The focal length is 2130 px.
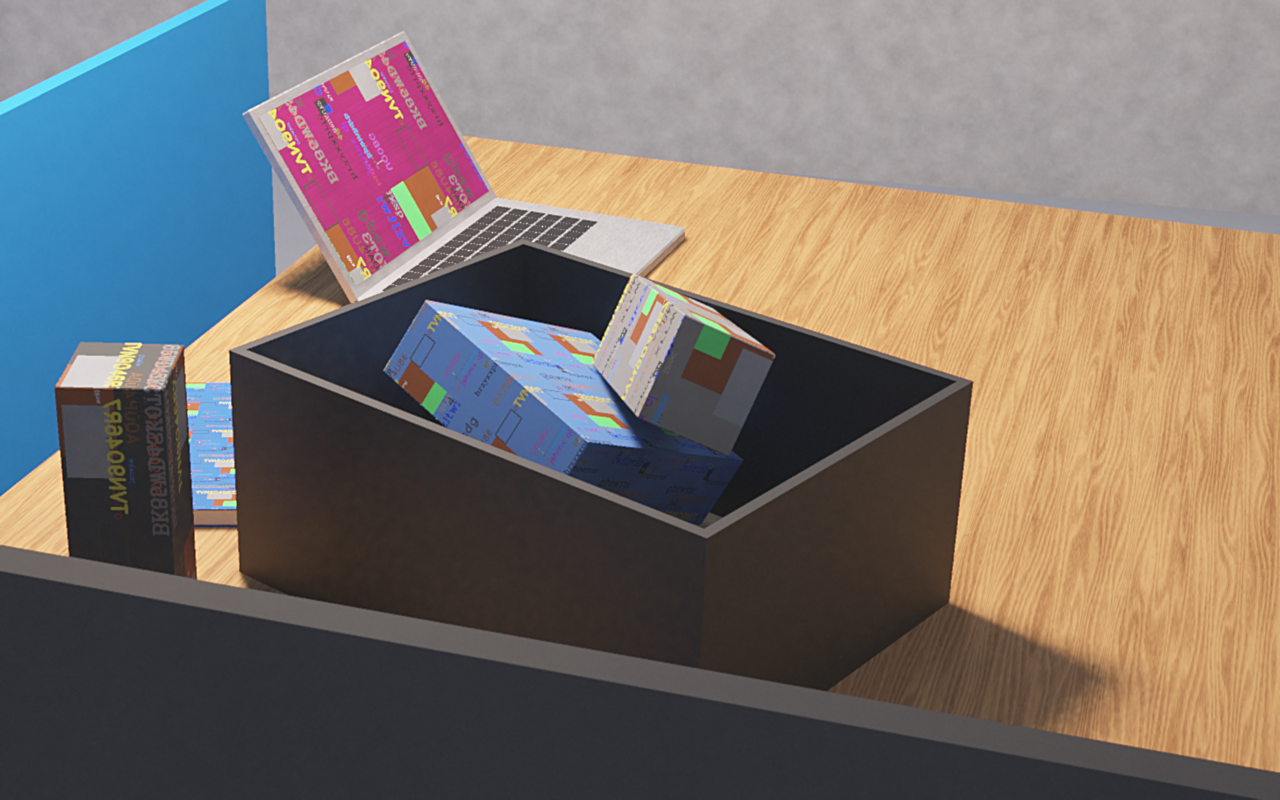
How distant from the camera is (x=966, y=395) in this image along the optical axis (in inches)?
55.96

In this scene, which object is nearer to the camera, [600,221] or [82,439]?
[82,439]

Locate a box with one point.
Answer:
(551, 407)

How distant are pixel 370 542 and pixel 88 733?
0.51 m

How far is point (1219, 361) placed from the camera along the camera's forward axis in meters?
1.91

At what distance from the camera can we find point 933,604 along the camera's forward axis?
147.4 cm

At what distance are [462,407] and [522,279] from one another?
0.26m

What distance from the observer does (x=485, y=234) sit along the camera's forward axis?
6.915 feet

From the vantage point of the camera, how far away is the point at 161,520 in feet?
4.38

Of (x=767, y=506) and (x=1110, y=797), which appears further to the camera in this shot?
(x=767, y=506)

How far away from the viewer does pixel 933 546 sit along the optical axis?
4.748 feet

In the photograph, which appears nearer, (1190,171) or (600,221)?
(600,221)

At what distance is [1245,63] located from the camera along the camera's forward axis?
4656mm

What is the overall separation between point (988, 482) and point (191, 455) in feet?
2.03

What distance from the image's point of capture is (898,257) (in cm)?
212.7

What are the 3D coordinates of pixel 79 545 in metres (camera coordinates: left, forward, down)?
(0.354, 1.343, 0.092)

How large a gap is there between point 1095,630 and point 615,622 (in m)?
0.38

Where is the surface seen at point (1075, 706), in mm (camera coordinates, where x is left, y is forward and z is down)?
(-282, 1375, 198)
